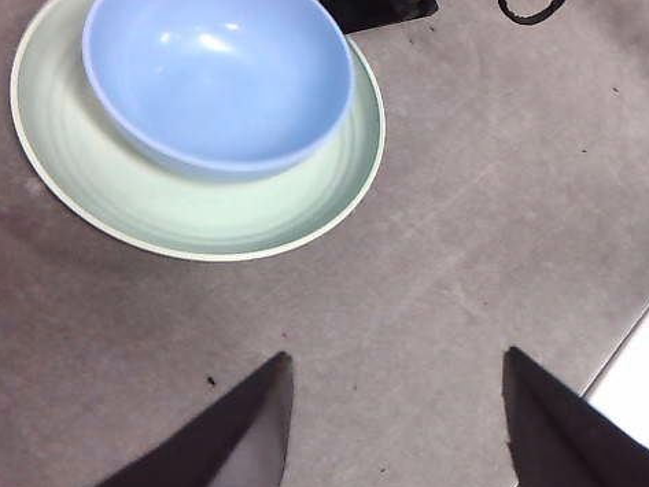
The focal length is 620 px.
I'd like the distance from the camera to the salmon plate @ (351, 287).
can't see any salmon plate
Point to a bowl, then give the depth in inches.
(210, 61), 15 inches
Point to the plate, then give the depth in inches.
(157, 210), 13 inches
